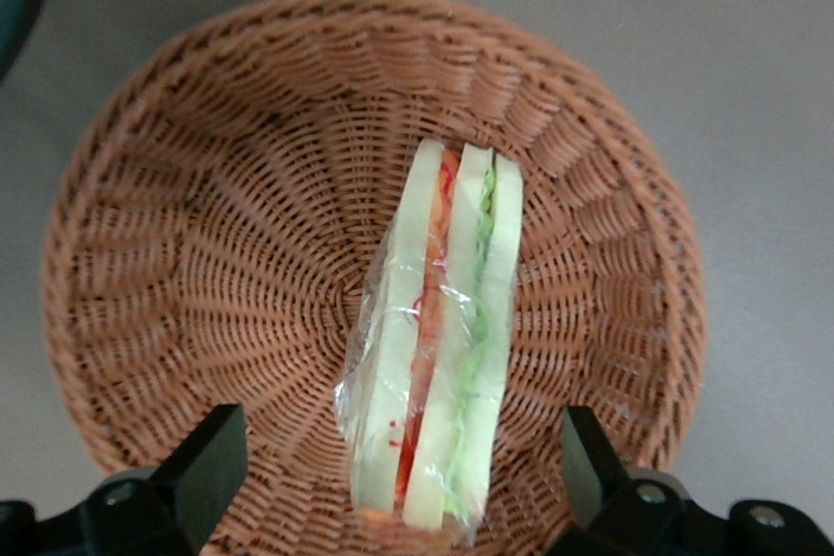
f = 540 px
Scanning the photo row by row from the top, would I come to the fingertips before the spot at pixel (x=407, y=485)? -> Yes.
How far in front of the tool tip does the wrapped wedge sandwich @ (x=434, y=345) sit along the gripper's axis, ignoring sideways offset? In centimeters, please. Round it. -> 3 cm.
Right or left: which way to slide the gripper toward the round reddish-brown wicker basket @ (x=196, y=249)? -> Left.
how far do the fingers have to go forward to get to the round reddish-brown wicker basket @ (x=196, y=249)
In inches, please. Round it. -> 5 in.
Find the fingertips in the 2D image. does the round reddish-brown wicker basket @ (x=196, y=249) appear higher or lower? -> Higher.
